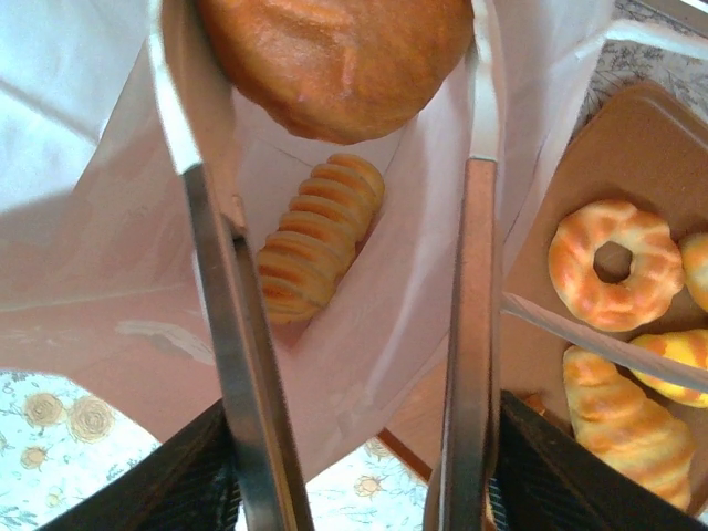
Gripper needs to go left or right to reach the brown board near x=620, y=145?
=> Right, as far as I can tell.
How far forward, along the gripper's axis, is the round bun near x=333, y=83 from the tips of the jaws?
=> Something like 61 millimeters.
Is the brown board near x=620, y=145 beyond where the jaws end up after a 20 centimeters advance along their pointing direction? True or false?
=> True
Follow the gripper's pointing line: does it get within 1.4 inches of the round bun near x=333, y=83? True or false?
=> False
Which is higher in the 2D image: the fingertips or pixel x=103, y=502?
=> The fingertips are higher in the 2D image.
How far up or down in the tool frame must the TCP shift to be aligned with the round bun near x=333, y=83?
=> Move the gripper 64 millimeters up.
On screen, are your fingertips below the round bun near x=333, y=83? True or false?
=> True.
